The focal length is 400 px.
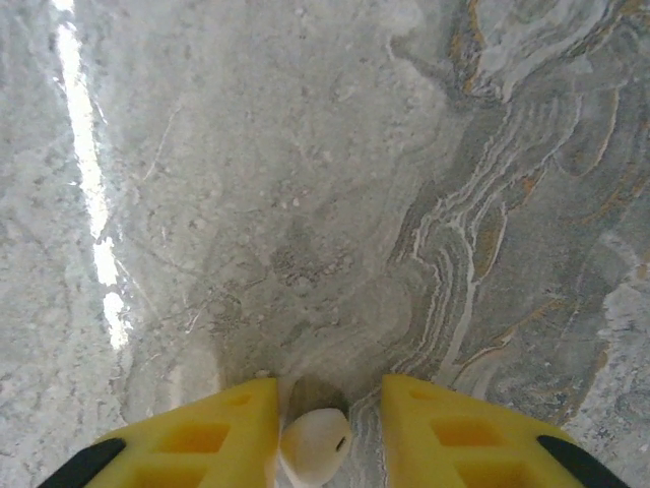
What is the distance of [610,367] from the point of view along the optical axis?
9.4cm

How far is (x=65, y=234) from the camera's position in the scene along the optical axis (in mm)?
78

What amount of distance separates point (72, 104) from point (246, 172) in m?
0.032

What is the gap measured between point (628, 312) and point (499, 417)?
0.046 m

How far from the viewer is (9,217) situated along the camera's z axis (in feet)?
0.250

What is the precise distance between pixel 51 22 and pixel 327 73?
47mm

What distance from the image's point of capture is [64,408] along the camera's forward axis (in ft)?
0.303

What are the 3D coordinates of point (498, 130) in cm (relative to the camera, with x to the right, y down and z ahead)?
(3.2, -2.1, 7.4)

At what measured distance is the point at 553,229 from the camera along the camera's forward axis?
0.081m

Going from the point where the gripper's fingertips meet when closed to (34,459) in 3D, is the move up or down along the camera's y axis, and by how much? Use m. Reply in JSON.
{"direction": "down", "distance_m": 0.018}

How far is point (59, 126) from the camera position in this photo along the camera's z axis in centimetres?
7.1

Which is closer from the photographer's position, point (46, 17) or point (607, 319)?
point (46, 17)

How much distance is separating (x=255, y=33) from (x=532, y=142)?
0.179 feet

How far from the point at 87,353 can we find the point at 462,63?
97mm

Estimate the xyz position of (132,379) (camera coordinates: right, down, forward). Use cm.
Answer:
(-4.4, 3.1, 9.0)

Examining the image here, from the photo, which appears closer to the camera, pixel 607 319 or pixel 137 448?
pixel 137 448

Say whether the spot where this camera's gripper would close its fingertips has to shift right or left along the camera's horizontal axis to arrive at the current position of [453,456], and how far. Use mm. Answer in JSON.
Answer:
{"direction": "right", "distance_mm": 18}

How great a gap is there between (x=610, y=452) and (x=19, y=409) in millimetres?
148

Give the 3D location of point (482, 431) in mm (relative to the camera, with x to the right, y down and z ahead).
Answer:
(28, 33, 70)

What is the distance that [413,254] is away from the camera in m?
0.082

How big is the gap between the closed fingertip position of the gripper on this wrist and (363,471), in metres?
0.027

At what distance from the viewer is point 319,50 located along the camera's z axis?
0.068m

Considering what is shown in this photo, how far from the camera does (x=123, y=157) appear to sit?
0.240ft

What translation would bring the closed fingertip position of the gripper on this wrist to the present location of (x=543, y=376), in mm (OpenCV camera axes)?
(51, -4, 1)
